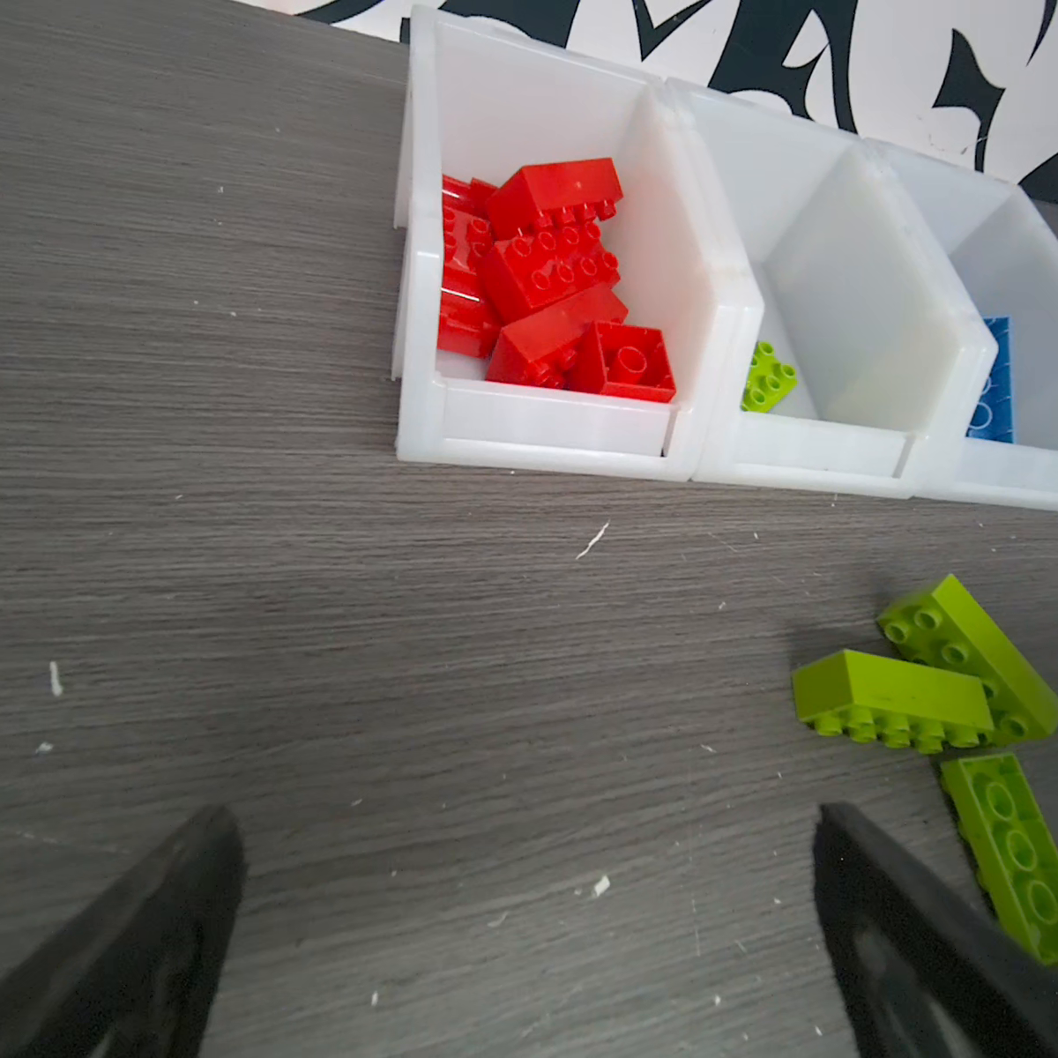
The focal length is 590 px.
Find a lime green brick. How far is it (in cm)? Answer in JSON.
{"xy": [1002, 824], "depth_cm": 23.5}
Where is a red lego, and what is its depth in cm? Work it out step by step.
Pixel: (619, 358)
Edges: (577, 354), (668, 366)
Span in pixels = √((668 - 577)² + (366 - 354)²) = 92 px
True span ≈ 3.8 cm
Distance from the camera = focal length × true span / span in pixels = 590 × 3.8 / 92 = 24.4 cm
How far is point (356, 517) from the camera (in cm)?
22.5
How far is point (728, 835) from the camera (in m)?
0.210
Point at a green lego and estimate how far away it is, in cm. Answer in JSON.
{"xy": [936, 626], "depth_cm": 24.8}
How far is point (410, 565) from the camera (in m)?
0.222
